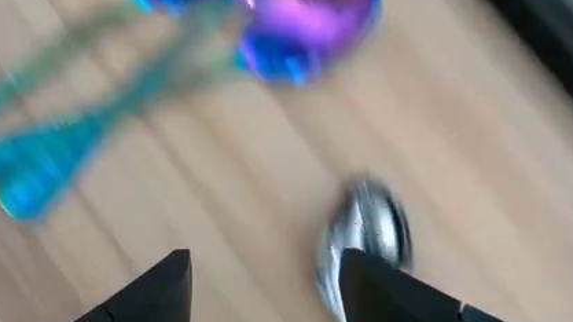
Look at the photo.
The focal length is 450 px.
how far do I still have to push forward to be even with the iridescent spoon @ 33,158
Approximately 7.6 cm.
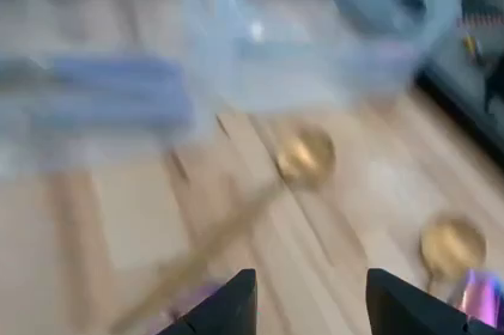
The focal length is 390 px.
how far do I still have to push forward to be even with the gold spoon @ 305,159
Approximately 15.8 cm.
